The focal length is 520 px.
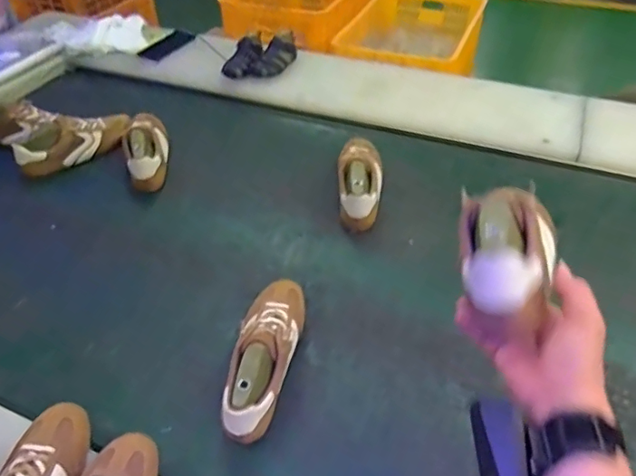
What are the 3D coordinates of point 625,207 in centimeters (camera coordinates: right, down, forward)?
(55.2, -5.4, 92.8)

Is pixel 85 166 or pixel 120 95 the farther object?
pixel 120 95

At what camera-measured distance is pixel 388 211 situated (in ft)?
3.292

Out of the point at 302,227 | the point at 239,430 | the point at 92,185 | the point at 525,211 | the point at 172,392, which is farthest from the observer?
the point at 92,185

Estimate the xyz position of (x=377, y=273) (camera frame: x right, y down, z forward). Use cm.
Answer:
(10.4, 6.2, 90.4)

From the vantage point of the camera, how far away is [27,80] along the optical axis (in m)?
1.369

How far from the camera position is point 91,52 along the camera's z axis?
1.452m

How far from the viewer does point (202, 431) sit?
0.693 metres

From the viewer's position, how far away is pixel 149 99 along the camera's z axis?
1.328 meters

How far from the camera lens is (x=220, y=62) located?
4.330ft

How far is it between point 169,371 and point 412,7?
1.919 m

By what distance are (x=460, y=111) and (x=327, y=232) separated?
48.5 cm

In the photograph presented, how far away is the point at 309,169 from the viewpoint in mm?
1100

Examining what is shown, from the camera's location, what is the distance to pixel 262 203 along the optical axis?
40.47 inches

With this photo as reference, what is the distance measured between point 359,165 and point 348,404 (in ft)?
1.454

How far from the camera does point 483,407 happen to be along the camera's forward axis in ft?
1.234

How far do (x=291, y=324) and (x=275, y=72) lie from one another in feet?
2.563

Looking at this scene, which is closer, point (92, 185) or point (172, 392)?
point (172, 392)

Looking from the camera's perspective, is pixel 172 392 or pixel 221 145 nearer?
pixel 172 392

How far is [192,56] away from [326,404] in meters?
1.018

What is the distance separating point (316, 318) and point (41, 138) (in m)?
0.738

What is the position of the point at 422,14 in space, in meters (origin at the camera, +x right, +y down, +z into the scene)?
(0.438, -0.939, 2.169)

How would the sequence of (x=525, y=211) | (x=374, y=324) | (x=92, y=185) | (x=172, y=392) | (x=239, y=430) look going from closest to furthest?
(x=525, y=211) → (x=239, y=430) → (x=172, y=392) → (x=374, y=324) → (x=92, y=185)
